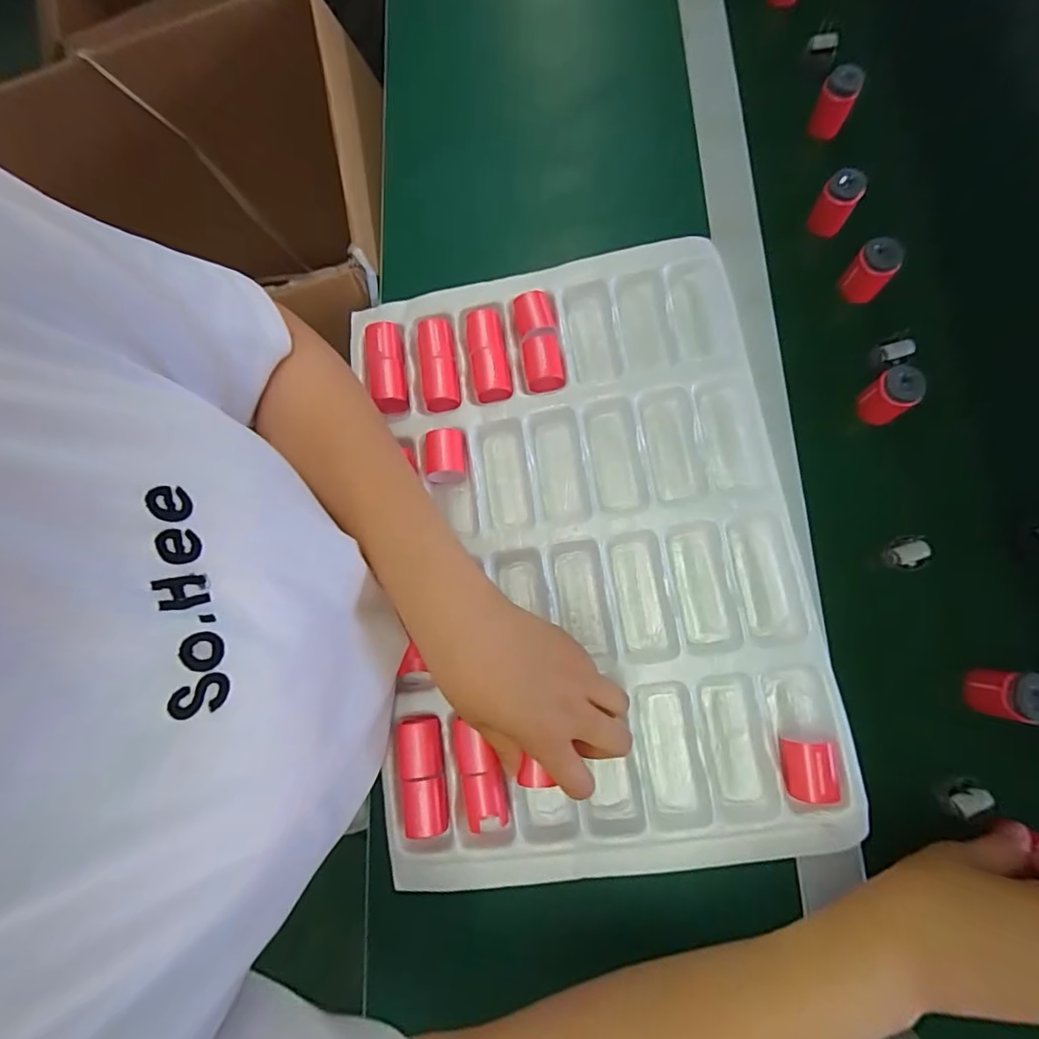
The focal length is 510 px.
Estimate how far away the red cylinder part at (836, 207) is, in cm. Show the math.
Edges: (857, 169), (813, 235)
True span ~ 6.6 cm
Span in pixels = sqrt((857 - 813)**2 + (235 - 169)**2) = 79 px
Distance from the camera = focal length * true span / span in pixels = 510 * 6.6 / 79 = 42.6 cm
